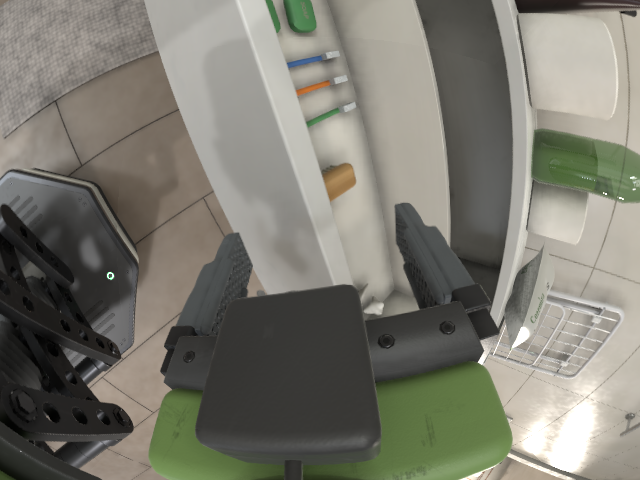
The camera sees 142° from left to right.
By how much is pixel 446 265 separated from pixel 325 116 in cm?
28.1

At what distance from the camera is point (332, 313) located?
1.94 inches

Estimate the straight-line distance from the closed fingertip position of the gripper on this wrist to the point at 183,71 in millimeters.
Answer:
186

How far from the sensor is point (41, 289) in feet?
0.908

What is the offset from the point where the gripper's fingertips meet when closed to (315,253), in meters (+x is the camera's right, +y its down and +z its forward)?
(-0.002, 0.011, 0.016)

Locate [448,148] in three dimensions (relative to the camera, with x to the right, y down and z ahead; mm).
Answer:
(277, -197, 487)

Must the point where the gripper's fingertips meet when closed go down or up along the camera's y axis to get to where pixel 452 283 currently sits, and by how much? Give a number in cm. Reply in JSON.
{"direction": "down", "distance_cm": 1.8}

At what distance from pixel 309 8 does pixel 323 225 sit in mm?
298

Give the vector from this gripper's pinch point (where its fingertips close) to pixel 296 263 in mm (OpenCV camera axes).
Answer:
(-19, 21, 52)

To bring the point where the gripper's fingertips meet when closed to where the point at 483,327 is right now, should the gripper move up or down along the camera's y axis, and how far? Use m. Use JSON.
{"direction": "down", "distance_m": 0.030}

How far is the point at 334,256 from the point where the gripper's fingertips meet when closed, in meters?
0.023

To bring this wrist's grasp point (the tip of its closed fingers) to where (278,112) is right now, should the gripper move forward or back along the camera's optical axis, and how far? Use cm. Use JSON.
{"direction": "back", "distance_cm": 3.8}

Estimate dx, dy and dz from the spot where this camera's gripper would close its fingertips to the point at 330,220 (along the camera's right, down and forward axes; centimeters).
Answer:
(0.7, -1.0, 0.5)

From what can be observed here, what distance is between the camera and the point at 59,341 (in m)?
0.216

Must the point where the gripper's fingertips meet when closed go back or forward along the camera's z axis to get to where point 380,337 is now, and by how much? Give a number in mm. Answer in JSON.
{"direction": "back", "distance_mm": 92}

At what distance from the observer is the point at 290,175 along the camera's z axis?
14.2 centimetres

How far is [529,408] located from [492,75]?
1389 mm

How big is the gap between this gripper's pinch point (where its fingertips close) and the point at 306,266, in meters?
0.047

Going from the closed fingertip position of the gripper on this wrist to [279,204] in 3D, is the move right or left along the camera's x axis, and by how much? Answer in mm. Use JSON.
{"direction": "left", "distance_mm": 27}

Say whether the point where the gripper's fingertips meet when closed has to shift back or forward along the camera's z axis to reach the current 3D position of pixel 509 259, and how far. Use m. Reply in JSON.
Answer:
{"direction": "forward", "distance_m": 0.095}
